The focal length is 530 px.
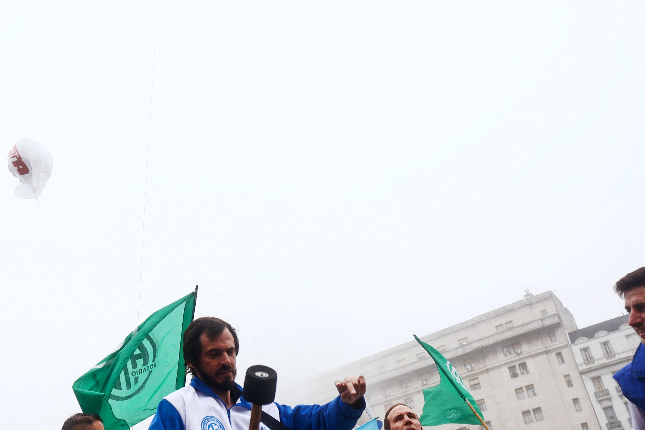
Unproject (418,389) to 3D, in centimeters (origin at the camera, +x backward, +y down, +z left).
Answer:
(-5408, 1804, -938)

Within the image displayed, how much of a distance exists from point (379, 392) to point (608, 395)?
2096 cm

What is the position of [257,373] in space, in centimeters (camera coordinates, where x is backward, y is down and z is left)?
(-201, 63, 27)

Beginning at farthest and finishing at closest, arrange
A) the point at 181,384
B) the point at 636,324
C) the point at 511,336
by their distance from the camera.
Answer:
1. the point at 511,336
2. the point at 181,384
3. the point at 636,324

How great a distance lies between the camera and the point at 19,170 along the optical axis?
9996 millimetres

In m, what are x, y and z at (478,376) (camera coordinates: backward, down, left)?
(-51.85, 15.72, -14.55)

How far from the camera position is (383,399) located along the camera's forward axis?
55.8m

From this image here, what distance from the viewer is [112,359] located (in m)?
6.16

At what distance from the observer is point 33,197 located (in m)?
10.2

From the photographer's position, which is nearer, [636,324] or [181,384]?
[636,324]

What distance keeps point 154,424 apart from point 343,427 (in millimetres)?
947

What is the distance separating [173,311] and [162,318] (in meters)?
0.17

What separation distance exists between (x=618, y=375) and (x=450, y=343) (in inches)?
2181

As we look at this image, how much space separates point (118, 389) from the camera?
5989 mm

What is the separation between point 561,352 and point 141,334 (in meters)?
49.9

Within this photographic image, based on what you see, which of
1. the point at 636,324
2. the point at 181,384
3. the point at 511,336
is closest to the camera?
the point at 636,324

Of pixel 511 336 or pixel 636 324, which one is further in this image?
pixel 511 336

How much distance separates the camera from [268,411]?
263 cm

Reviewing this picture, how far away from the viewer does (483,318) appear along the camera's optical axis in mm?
55149

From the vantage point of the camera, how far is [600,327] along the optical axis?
54863mm

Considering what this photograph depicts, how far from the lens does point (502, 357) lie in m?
51.5

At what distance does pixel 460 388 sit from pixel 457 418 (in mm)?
451
